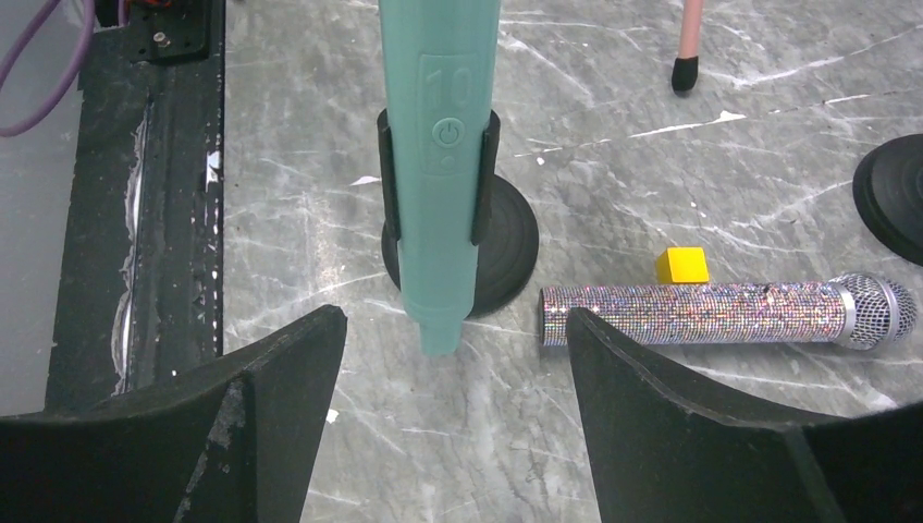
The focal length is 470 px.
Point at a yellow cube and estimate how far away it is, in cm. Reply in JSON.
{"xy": [680, 262], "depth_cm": 31.9}
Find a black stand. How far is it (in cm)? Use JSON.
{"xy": [889, 171], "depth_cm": 35.1}
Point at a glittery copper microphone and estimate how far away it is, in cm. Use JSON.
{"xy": [853, 311], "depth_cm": 28.6}
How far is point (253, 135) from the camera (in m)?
0.40
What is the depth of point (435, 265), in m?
0.18
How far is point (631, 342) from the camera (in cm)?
10.9
